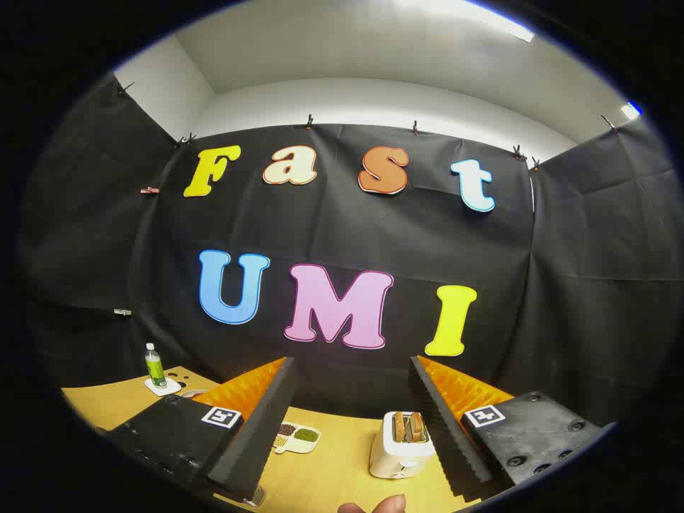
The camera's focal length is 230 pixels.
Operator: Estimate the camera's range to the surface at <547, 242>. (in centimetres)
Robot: It's about 65.3 cm away.
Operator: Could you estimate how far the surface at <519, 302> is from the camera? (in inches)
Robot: 27.3 in.
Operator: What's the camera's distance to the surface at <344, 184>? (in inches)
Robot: Somewhere near 31.8 in.
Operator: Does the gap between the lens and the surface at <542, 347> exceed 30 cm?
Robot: yes
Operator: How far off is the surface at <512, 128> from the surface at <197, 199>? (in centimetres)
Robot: Roughly 165.6 cm.
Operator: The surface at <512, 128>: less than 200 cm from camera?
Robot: yes
